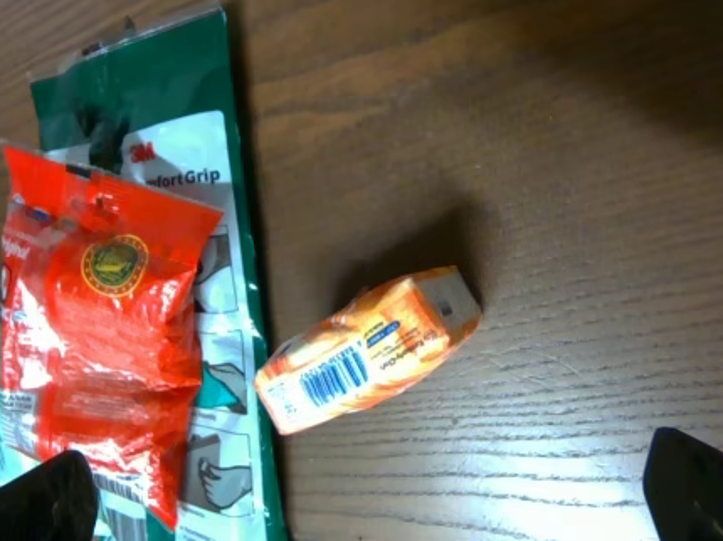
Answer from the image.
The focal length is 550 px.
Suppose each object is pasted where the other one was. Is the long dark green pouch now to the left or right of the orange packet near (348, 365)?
right
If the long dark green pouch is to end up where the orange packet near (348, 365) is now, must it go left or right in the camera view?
right
